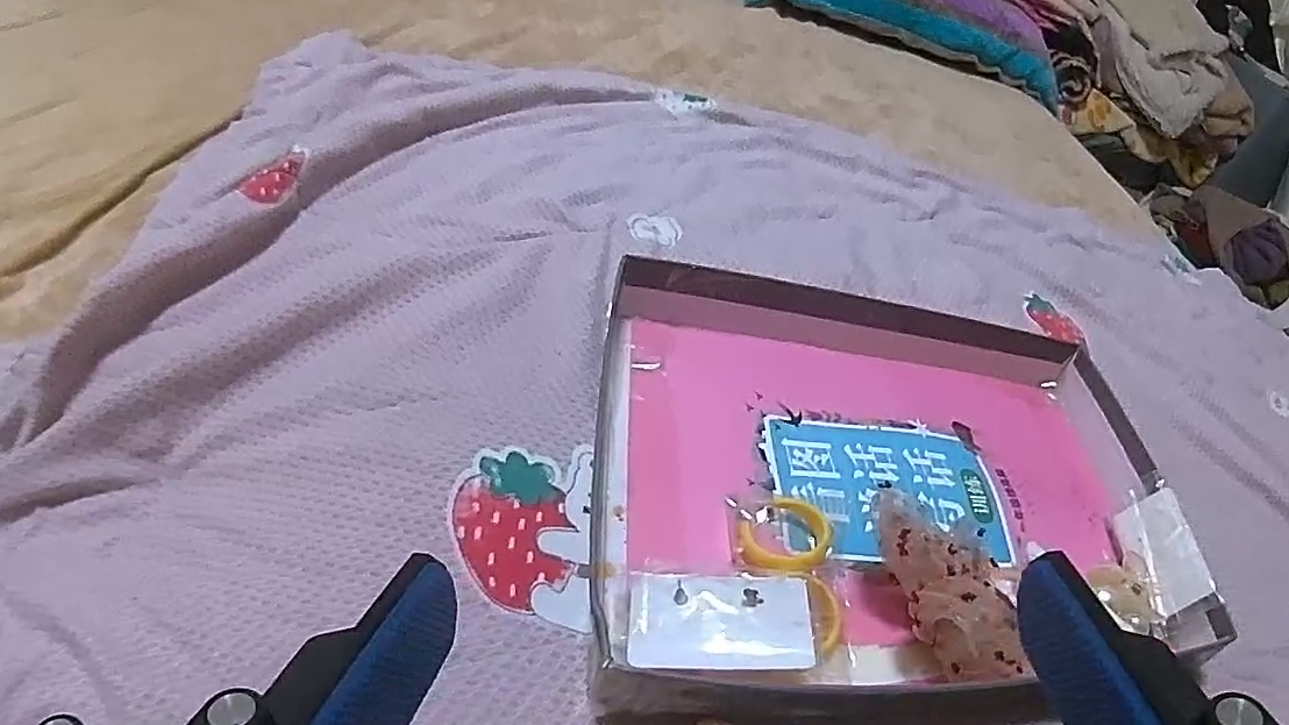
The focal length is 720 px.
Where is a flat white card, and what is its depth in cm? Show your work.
Pixel: (723, 619)
Edges: (629, 621), (815, 624)
Span in pixels = sqrt((815 - 629)^2 + (624 - 621)^2) = 186 px
Real span: about 6.6 cm
Depth = focal length * real span / span in pixels = 720 * 6.6 / 186 = 25.5 cm
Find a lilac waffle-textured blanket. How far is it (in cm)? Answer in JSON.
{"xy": [268, 349], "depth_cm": 27.8}
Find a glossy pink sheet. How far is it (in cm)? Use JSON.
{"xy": [688, 419], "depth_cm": 34.1}
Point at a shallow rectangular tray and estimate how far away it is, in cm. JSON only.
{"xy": [850, 311], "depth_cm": 40.4}
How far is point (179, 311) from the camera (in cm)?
26.8
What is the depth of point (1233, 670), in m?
0.299
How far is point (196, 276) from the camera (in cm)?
28.5
